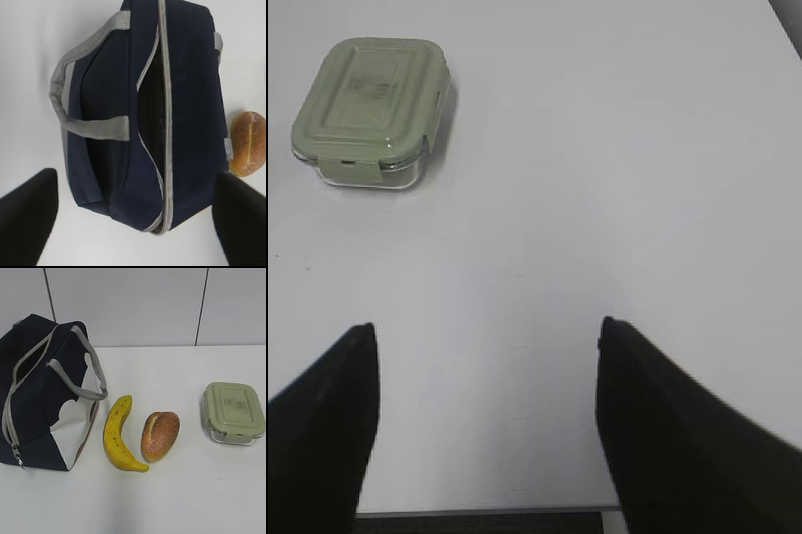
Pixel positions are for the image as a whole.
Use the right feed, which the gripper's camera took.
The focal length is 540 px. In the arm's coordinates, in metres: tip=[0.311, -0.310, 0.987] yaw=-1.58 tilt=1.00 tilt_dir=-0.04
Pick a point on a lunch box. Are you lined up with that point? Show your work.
Lunch box: at (369, 109)
Going straight down, the gripper lands at: (465, 510)
Gap right in the image ≈ -0.075 m
Gap up in the image ≈ 0.272 m
Image right, in the arm's axes = (cos(yaw), sin(yaw)) = (cos(-1.58), sin(-1.58)) = (-0.009, -1.000)
Image up, in the arm's axes = (-sin(yaw), cos(yaw)) = (1.000, -0.009)
Move = gap right · image right + gap up · image up = -0.075 · (-0.009, -1.000) + 0.272 · (1.000, -0.009) = (0.273, 0.073) m
New position = tip + move = (0.311, -0.310) + (0.273, 0.073) = (0.584, -0.237) m
Length of the move = √(0.273² + 0.073²) = 0.283 m
Lined up (within 0.02 m)? 0.283 ≥ 0.02, so no
